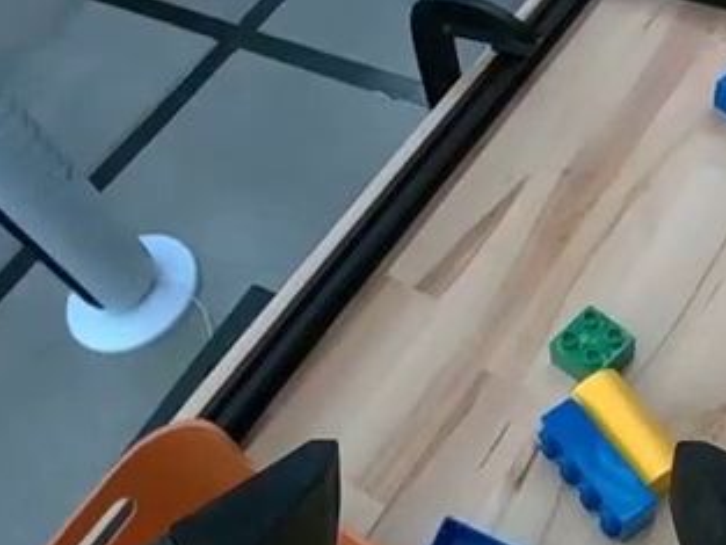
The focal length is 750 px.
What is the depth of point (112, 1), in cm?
223.6
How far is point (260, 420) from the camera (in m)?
0.427
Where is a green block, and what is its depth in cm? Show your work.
Pixel: (592, 344)
Edges: (569, 372), (616, 324)
Apparent span = sqrt((616 - 569)**2 + (372 - 324)**2) = 67 px
Physical span ~ 3.5 cm
Distance from the camera = focal length * physical span / apparent span = 750 * 3.5 / 67 = 39.2 cm
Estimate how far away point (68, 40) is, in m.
2.176
